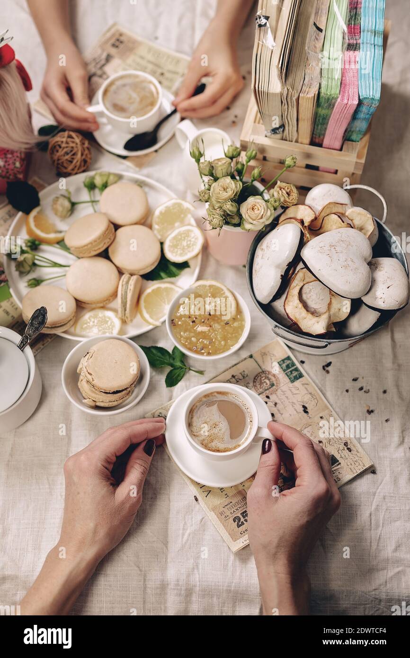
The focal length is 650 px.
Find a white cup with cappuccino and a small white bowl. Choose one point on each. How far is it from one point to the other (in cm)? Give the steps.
White cup with cappuccino: pixel (222, 421), depth ≈ 78.1 cm
Small white bowl: pixel (74, 376), depth ≈ 82.4 cm
Difference in the image plane ≈ 19.1 cm
Depth difference = 82.4 − 78.1 = 4.3 cm
Straight-line distance = √(difference in the image plane² + depth difference²) = √(19.1² + 4.3²) = 19.6 cm
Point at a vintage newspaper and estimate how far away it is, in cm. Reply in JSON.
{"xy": [285, 409], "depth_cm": 83.1}
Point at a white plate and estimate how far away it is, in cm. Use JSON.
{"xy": [67, 258], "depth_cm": 88.6}
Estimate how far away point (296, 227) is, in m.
0.719
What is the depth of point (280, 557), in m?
0.733
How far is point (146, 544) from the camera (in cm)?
78.6
